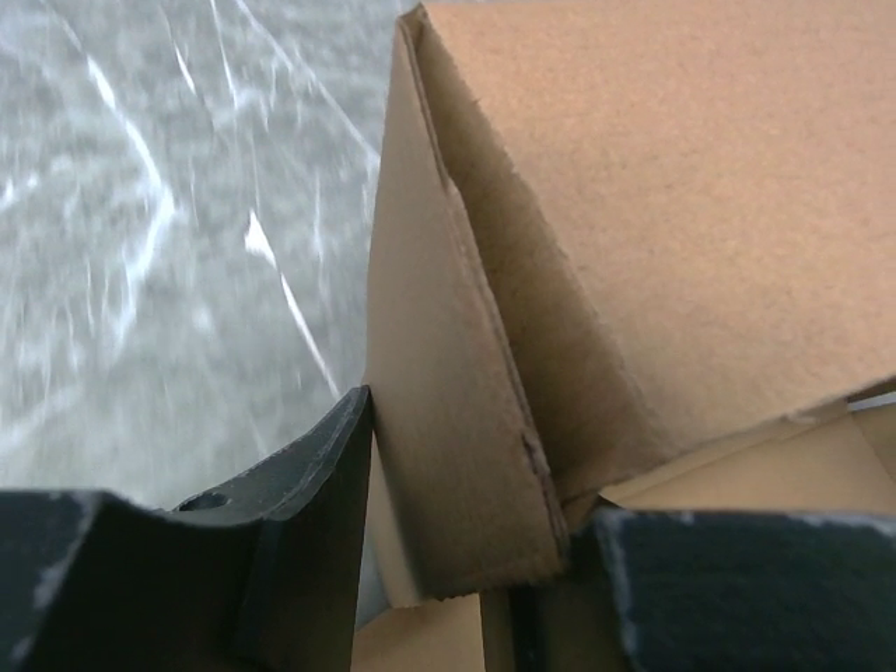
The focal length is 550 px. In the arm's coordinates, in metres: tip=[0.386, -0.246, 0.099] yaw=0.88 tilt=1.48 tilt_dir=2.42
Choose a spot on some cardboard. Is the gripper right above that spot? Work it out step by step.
Cardboard: pixel (633, 251)
Going straight down, the gripper lands at: (424, 404)
Error right in the image ≈ -0.007 m (measured parallel to the ground, though from here the point appears right of the landing spot)
Error up in the image ≈ -0.025 m (measured parallel to the ground, though from here the point appears above the landing spot)
Image right, in the arm's axes = (cos(yaw), sin(yaw)) = (cos(0.88), sin(0.88)) = (0.637, 0.771)
Image up, in the arm's axes = (-sin(yaw), cos(yaw)) = (-0.771, 0.637)
Move = error right · image right + error up · image up = -0.007 · (0.637, 0.771) + (-0.025) · (-0.771, 0.637) = (0.015, -0.021) m
Target = tip + move = (0.386, -0.246) + (0.015, -0.021) = (0.401, -0.267) m
Length of the move = √(0.015² + (-0.021)²) = 0.026 m
Lined up (within 0.02 m)? 0.026 ≥ 0.02, so no
